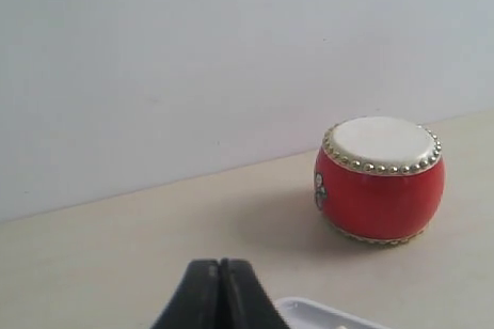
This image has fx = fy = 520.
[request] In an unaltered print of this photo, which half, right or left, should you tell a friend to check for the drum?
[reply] Right
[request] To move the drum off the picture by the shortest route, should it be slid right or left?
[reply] Right
